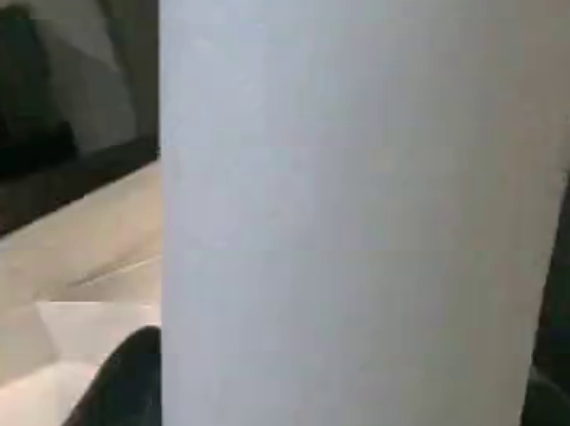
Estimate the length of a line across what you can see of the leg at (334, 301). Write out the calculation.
Actual span ~ 3.7 cm
Opposite edges: (162, 301), (540, 301)
Span in the image = 540 - 162 = 378 px
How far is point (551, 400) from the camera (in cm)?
7.8
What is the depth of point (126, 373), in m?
0.078
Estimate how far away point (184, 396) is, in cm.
6.5
